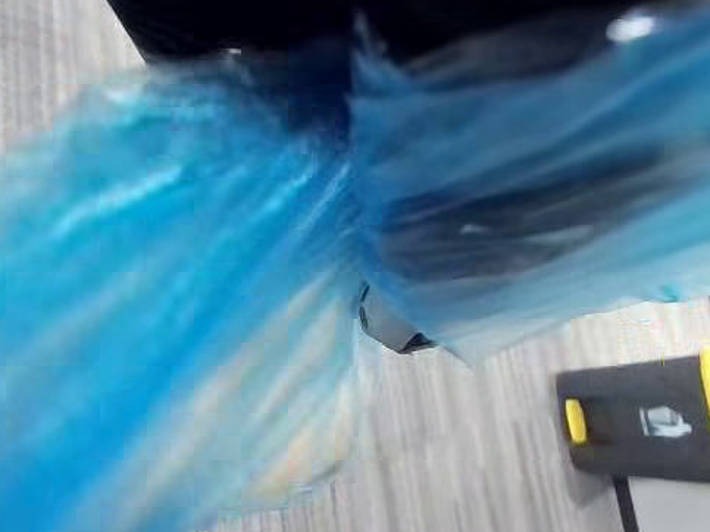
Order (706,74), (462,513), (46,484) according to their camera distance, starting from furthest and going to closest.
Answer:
(462,513) > (46,484) > (706,74)

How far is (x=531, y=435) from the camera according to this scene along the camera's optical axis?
1.200 meters

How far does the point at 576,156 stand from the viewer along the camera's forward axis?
5.2 centimetres

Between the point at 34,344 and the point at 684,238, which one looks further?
the point at 34,344

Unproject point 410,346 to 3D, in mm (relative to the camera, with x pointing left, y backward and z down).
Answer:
(-14, -107, 20)

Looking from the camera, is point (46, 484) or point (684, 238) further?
point (46, 484)

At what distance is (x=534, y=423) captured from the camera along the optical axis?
1.224 metres

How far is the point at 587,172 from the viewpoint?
0.053 m

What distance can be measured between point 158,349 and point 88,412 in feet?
0.059

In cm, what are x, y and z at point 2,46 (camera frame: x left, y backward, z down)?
(43.5, -58.4, -27.3)

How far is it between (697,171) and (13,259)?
11.8 cm

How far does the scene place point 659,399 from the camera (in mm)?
1189

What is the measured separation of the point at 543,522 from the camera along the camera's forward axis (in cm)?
114.9

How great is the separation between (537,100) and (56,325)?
0.097m

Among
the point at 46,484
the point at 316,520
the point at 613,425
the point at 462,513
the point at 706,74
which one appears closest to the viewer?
the point at 706,74

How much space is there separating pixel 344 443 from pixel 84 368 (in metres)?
0.056

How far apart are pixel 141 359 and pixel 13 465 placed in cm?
2.8

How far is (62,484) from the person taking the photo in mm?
88

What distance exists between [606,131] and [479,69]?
0.016m

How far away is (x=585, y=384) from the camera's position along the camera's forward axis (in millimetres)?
1360

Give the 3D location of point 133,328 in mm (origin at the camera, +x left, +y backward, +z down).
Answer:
(43, -91, 12)

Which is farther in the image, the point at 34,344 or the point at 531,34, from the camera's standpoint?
the point at 34,344

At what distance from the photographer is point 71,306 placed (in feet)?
0.309
